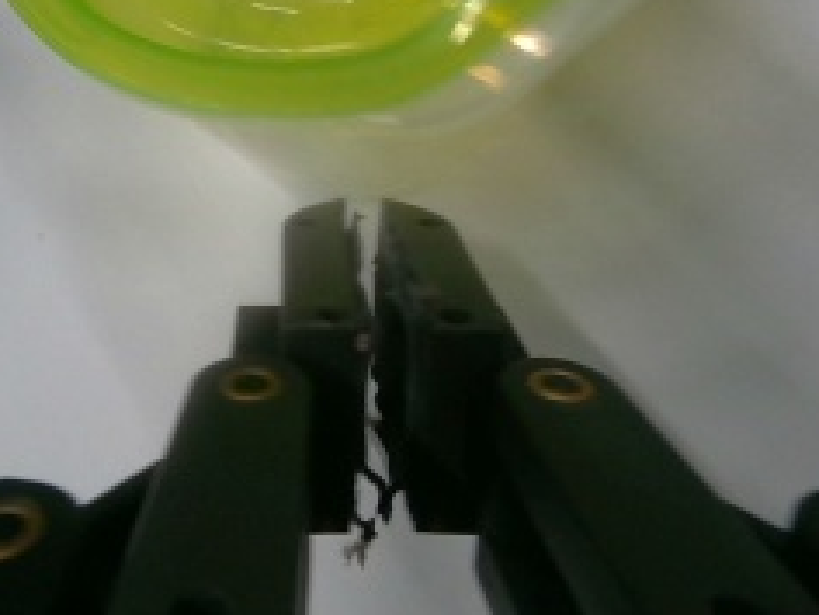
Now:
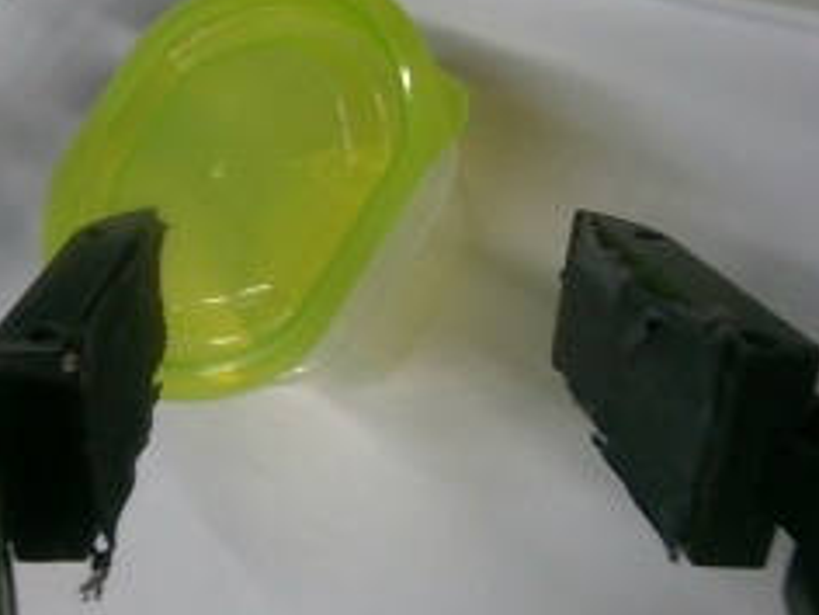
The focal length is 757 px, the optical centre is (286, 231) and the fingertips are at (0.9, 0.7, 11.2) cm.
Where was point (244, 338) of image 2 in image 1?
[236, 47]
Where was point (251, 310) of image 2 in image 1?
[276, 20]
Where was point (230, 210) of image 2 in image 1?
out of view
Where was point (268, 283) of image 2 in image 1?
out of view
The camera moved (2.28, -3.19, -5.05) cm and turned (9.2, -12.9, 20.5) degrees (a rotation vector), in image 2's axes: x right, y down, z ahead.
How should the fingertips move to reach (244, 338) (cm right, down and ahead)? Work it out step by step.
Same point in image 1: (236, 47)
Lens distortion: small
With the camera's turn undone = (236, 47) rotated by (-9.2, 12.9, -20.5) degrees = (364, 168)
Shift in y = 168 - 338 = -170 px
Pixels from centre = 168 - 231 = -63 px
Depth = (focal length · move down - pixels from centre · move ahead) / shift = (757 · (-3.19) - (-63) · (-5.05)) / (-170) = (-2414.83 - 318.15) / (-170) = -2732.98 / (-170) = 16.1 cm
Right of the camera = (x - centre x) · depth / focal length = (244 - 286) · 16.1 / 757 = -0.9 cm
Down from the camera = (y - centre y) · depth / focal length = (338 - 231) · 16.1 / 757 = 2.3 cm
Offset = (right, down, depth) - fingertips = (-0.9, 2.3, 16.1) - (0.9, 0.7, 11.2) = (-1.8, 1.6, 4.9) cm
Would closing now pinch that exact spot? no
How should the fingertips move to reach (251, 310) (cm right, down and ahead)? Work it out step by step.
Same point in image 1: (276, 20)
Lens distortion: small
With the camera's turn undone = (276, 20) rotated by (-9.2, 12.9, -20.5) degrees = (392, 129)
Shift in y = 129 - 310 = -181 px
Pixels from centre = 129 - 231 = -102 px
Depth = (focal length · move down - pixels from centre · move ahead) / shift = (757 · (-3.19) - (-102) · (-5.05)) / (-181) = (-2414.83 - 515.1) / (-181) = -2929.93 / (-181) = 16.2 cm
Right of the camera = (x - centre x) · depth / focal length = (251 - 286) · 16.2 / 757 = -0.7 cm
Down from the camera = (y - centre y) · depth / focal length = (310 - 231) · 16.2 / 757 = 1.7 cm
Offset = (right, down, depth) - fingertips = (-0.7, 1.7, 16.2) - (0.9, 0.7, 11.2) = (-1.6, 1.0, 5.0) cm
Would closing now pinch that exact spot? no
